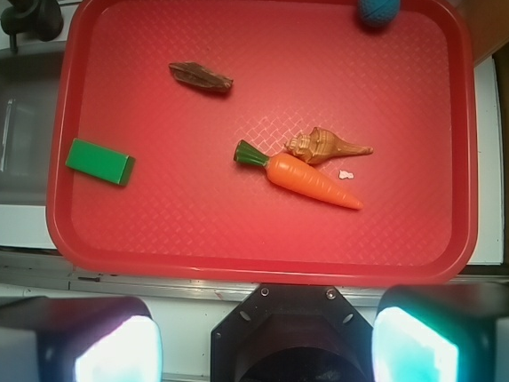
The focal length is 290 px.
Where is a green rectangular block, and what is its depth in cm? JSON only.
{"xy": [99, 162], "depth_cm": 28.6}
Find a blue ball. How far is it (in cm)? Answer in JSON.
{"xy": [377, 4], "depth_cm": 27.6}
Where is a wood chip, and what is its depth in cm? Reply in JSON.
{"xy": [201, 76], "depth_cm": 29.0}
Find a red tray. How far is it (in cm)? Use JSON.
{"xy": [254, 235], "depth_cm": 28.9}
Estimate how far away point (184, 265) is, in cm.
27.8
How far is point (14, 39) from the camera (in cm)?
31.4
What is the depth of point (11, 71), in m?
0.312
